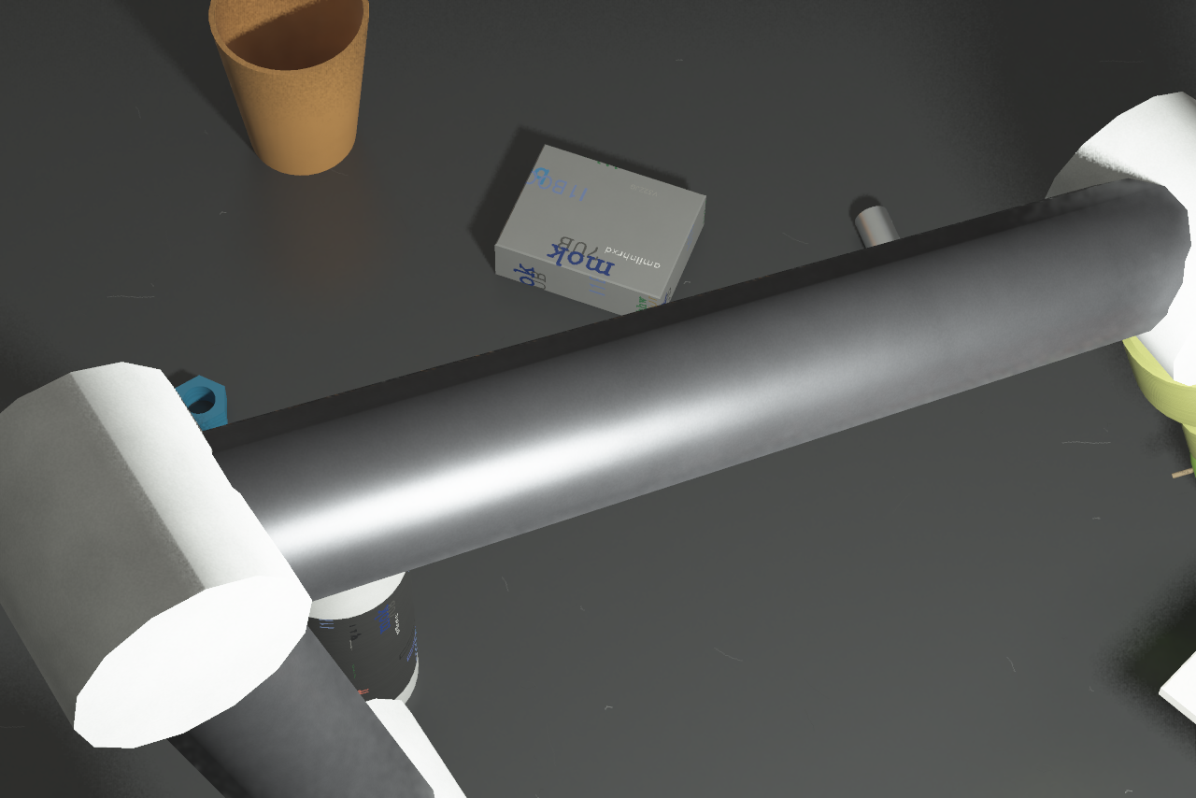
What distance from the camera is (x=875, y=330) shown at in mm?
969

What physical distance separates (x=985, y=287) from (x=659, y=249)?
484 mm

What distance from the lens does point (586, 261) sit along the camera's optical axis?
146.6cm

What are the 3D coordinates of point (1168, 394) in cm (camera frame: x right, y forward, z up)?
(23.6, 117.6, 0.2)

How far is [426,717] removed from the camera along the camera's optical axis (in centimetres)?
136.0

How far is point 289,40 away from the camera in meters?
1.521

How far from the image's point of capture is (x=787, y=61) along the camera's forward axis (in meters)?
1.573

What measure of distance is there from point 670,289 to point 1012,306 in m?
0.484

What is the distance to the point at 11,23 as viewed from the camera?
157.7 centimetres

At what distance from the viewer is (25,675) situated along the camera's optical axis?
1.368 m

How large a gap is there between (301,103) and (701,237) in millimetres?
223

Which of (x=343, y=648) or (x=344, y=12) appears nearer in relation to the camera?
(x=343, y=648)

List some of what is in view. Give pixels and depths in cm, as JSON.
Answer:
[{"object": "cup", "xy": [300, 102], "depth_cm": 145.7}, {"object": "nut", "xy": [209, 393], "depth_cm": 144.3}]

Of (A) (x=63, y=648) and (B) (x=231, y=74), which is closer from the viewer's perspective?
(A) (x=63, y=648)

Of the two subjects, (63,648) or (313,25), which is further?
(313,25)

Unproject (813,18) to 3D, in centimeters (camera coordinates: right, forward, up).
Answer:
(12.0, 158.9, 21.3)

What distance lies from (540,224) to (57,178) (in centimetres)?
26.4

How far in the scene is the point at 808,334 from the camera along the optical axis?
0.953 meters
